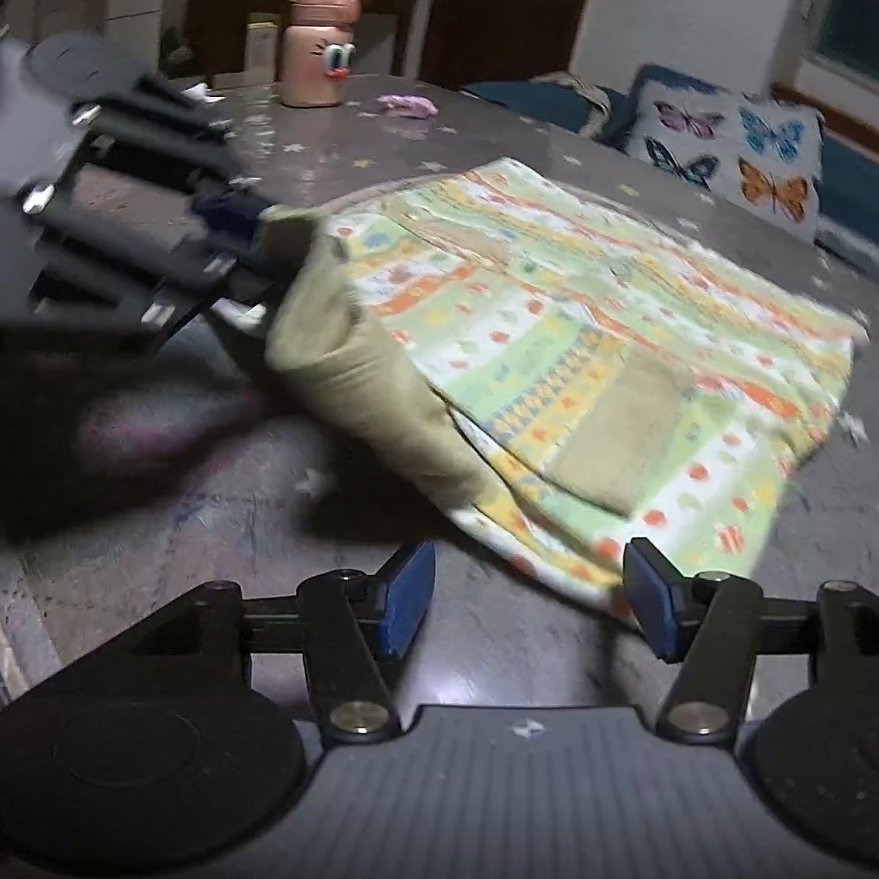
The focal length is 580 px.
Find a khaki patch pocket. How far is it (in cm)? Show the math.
Pixel: (622, 439)
Opposite edges: (588, 411), (666, 457)
Span in the image = sqrt((666 - 588)**2 + (457 - 411)**2) = 91 px
Actual span ~ 3.7 cm
Depth = focal length * actual span / span in the image = 580 * 3.7 / 91 = 23.6 cm
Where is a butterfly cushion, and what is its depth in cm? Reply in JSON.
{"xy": [730, 153], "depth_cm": 146.9}
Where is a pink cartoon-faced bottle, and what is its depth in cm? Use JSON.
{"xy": [315, 48], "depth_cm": 51.8}
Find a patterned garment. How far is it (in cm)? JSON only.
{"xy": [591, 339], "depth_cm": 28.0}
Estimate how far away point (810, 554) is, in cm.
21.3
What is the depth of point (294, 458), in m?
0.20
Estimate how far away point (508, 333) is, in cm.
25.9
